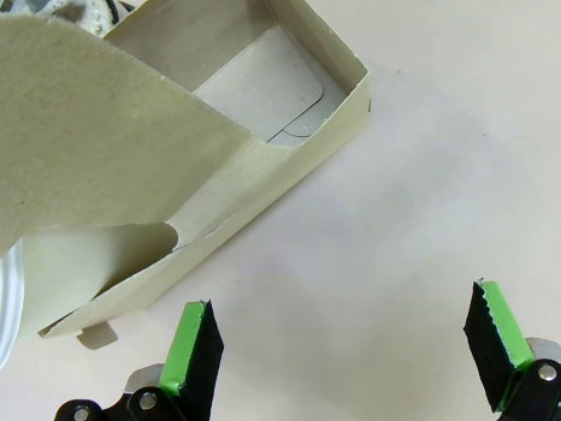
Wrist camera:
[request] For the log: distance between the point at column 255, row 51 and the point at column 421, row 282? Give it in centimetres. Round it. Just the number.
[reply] 17
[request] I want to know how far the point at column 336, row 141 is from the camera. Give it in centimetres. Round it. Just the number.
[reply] 22
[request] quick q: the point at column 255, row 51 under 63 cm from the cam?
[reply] Yes
